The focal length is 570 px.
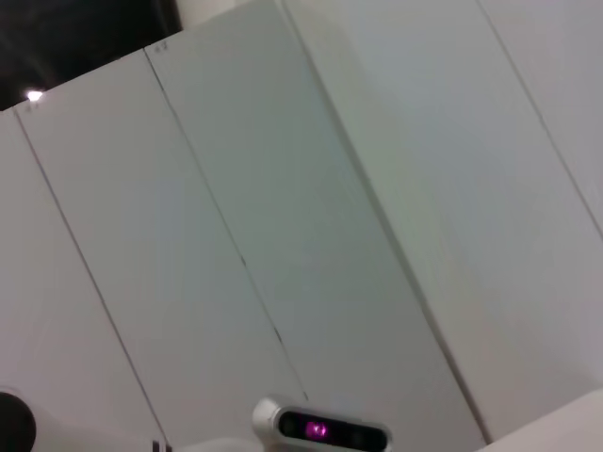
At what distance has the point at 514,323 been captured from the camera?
938mm

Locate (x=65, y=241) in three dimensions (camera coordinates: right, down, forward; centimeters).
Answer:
(-64.4, 3.4, 152.8)

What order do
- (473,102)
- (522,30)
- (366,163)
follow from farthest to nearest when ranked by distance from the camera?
1. (366,163)
2. (473,102)
3. (522,30)

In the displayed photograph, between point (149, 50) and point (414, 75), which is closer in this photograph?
point (414, 75)

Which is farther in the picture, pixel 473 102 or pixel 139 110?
pixel 139 110

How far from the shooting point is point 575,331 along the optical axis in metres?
0.78

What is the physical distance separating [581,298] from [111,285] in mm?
1178

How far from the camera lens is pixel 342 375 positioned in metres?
1.51

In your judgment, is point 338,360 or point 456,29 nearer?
point 456,29

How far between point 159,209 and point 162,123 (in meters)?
0.23

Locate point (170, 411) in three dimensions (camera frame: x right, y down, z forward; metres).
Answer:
(-0.361, 0.481, 1.505)

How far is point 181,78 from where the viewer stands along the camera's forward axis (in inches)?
61.41

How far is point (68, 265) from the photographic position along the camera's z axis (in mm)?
1523

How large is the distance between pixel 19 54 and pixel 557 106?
15.541 feet

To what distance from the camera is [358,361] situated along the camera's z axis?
1.51 meters

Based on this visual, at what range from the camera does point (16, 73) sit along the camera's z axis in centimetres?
460.9

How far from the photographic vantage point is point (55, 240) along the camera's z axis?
5.010 feet

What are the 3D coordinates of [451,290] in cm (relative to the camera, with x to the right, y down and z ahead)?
(32.3, 13.9, 128.1)

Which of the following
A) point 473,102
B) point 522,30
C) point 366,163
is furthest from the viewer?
point 366,163

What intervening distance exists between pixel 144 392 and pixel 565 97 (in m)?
1.27

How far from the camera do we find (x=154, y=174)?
5.069 ft

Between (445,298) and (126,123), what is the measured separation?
0.95m
